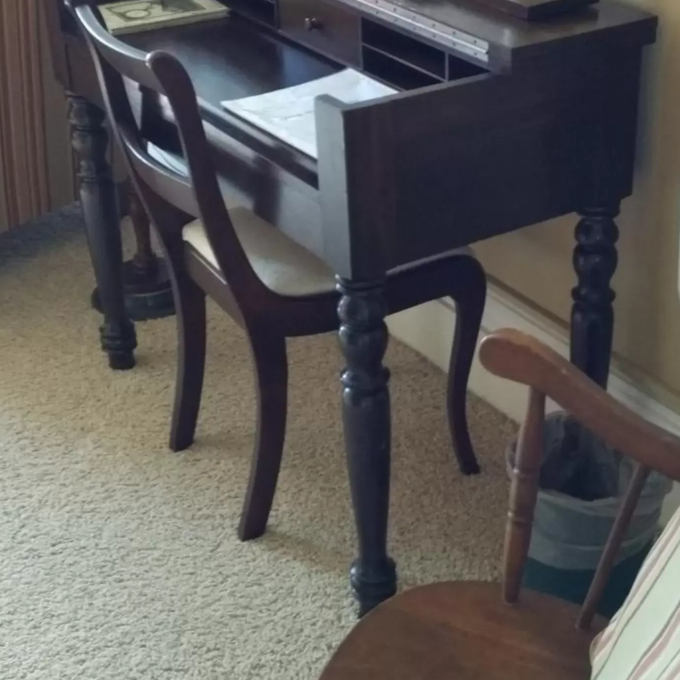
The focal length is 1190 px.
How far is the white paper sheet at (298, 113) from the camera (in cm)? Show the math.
Opposite edges: (222, 106), (396, 92)
True span ≈ 25.0 cm
Apparent span = sqrt((396 - 222)^2 + (106 - 92)^2) = 175 px
Depth = focal length * true span / apparent span = 1190 * 25.0 / 175 = 170.0 cm
